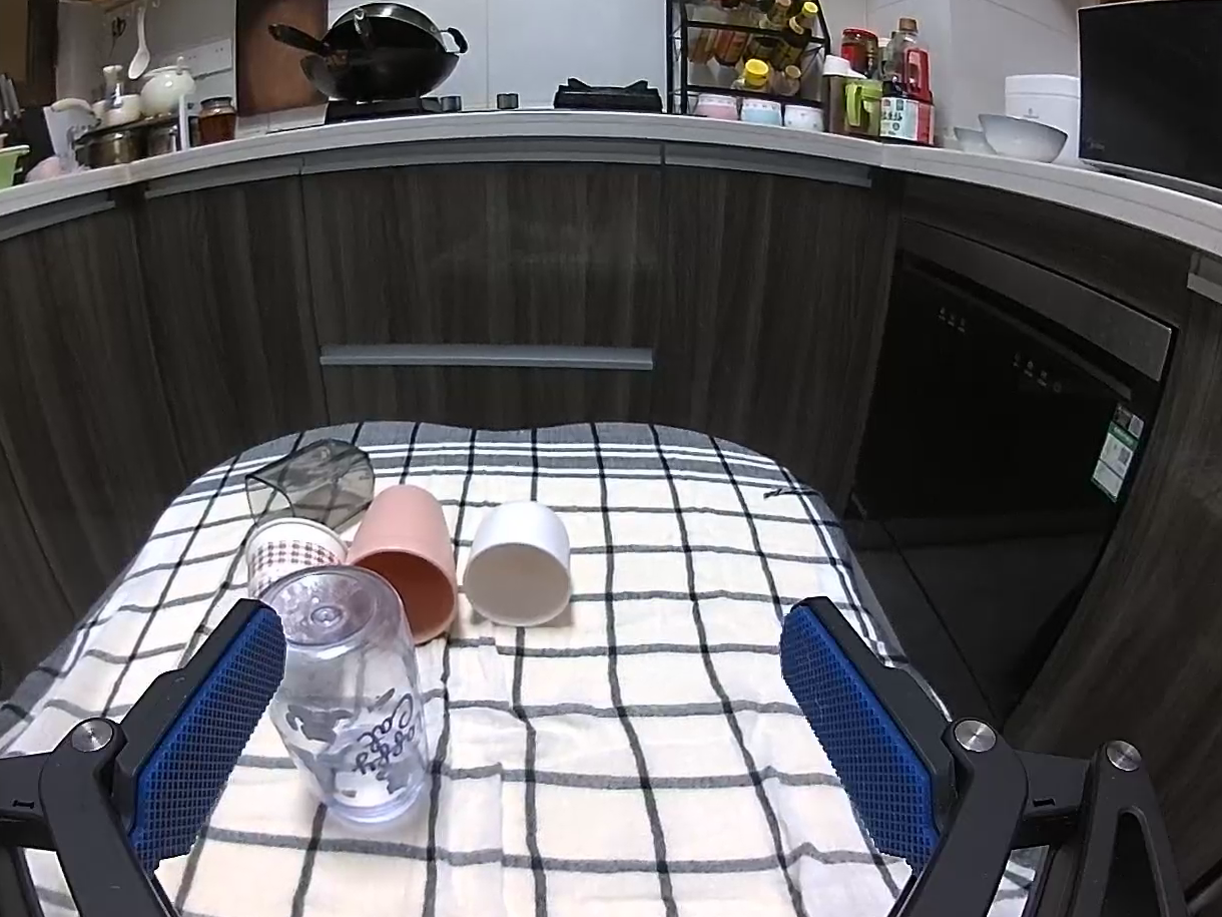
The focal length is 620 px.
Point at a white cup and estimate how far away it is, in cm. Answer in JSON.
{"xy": [521, 561], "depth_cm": 37.3}
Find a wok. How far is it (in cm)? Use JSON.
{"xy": [372, 61], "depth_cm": 99.2}
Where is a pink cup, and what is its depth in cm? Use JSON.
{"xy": [407, 558], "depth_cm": 36.4}
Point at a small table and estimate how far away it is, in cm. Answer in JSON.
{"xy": [722, 503], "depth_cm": 51.8}
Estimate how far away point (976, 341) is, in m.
0.658
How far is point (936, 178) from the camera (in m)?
0.715
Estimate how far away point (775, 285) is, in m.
0.952
